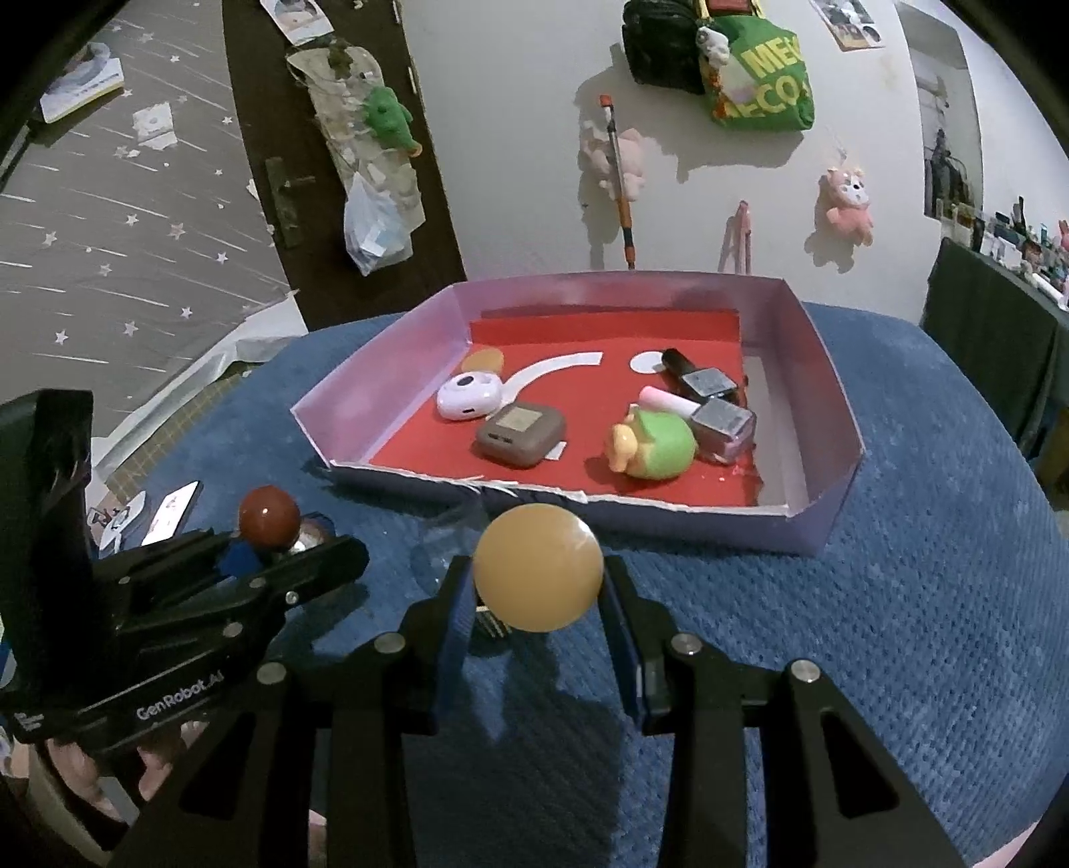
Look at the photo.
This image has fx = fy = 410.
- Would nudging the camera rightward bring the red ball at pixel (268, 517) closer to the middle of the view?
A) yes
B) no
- B
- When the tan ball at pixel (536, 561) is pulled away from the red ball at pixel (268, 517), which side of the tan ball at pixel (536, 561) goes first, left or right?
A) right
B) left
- A
